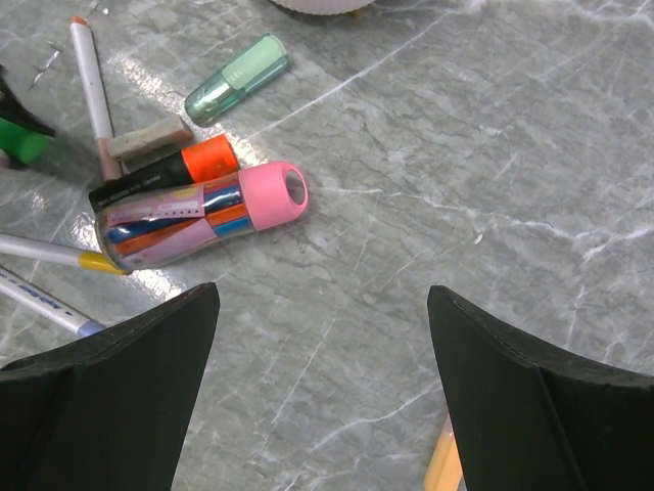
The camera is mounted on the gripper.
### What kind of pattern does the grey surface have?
It has a marble-like pattern with pale veins.

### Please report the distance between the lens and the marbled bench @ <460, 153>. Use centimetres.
Close to 30.8 centimetres.

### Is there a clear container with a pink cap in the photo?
Yes, a clear container with a pink cap is lying among the pens.

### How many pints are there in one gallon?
Eight pints

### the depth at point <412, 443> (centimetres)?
Somewhere near 29.5 centimetres.

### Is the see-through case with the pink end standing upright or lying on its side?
Lying on its side

